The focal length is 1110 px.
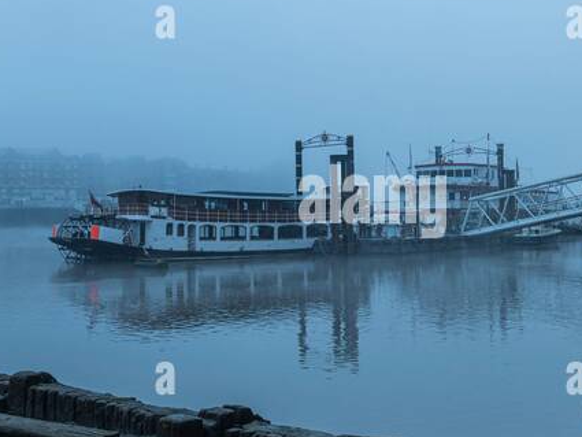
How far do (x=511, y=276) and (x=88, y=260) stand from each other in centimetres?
2295

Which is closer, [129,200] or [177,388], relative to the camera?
[177,388]

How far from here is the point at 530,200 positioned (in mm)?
69991

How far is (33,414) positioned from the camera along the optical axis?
11809 millimetres

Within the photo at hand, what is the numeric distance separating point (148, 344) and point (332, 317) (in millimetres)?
7374

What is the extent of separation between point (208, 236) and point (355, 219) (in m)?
9.65

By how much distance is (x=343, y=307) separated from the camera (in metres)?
36.8

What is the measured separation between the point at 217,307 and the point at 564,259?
35.7 metres

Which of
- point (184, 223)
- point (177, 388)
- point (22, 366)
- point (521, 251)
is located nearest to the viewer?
point (177, 388)

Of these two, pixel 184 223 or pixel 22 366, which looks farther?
pixel 184 223

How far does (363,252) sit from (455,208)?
45.6ft

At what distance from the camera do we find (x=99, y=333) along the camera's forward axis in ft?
102

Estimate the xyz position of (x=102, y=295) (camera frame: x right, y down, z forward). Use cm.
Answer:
(-730, 301, 4391)

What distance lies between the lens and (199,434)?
9622 millimetres

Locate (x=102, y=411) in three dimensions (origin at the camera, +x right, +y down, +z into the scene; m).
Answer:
(-1.85, 1.91, 11.06)

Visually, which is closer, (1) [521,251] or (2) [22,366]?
(2) [22,366]

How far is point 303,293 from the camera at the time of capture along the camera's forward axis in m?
42.5

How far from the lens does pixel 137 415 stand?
10635 mm

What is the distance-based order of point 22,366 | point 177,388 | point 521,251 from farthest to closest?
point 521,251, point 22,366, point 177,388

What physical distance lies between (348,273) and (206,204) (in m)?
13.2

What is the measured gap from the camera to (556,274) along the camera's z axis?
2054 inches

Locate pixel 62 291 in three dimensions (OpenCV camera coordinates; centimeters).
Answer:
(-937, 302, 4664)

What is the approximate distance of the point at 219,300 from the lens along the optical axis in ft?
131
